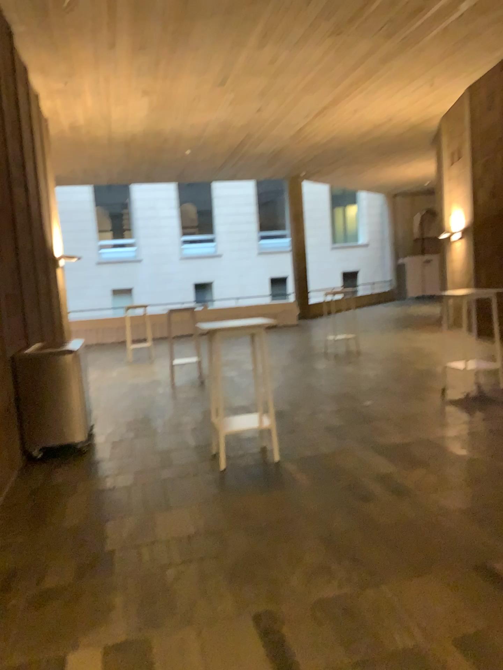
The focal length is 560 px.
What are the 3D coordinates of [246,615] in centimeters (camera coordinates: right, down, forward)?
(-2, 131, 256)

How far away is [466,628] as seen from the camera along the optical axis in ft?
7.75

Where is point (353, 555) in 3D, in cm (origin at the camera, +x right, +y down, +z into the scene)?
(56, 124, 305)

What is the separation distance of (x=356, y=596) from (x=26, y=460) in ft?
11.3

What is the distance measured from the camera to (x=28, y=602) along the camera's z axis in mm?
2840

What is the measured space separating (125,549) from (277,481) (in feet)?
4.37

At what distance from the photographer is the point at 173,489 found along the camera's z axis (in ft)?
13.9

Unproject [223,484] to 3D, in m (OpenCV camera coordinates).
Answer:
(-0.21, 1.19, 4.26)

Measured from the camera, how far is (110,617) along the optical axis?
262cm

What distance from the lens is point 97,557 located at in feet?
10.6

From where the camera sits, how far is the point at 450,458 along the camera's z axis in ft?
14.5

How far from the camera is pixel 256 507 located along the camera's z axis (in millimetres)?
3781

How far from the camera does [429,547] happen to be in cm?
306

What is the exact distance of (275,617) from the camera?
8.27 feet
